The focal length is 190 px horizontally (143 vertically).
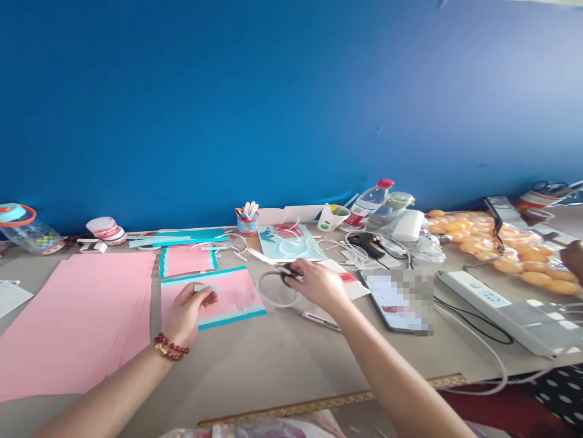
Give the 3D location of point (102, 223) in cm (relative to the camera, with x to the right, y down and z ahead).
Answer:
(-47.5, 1.8, 36.6)

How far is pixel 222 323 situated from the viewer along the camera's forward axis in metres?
0.358

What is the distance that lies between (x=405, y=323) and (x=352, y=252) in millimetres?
218

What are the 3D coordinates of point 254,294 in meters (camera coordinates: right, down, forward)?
(-0.083, 0.226, 0.428)

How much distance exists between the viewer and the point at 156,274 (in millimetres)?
390

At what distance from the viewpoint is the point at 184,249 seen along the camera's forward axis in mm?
466

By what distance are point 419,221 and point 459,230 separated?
0.444 feet

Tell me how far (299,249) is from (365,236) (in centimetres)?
21.5

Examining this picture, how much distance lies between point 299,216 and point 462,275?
0.421 meters

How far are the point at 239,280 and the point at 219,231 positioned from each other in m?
0.212

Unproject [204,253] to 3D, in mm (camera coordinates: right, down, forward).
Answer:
(-229, 127, 473)

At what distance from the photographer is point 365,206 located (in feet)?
2.122

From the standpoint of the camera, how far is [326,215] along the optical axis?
0.643 m

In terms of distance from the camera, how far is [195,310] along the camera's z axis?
0.292 meters

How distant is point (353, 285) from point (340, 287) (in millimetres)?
140

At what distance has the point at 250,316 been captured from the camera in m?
0.388

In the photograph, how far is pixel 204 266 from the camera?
1.457ft

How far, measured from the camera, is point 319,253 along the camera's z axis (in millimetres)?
590
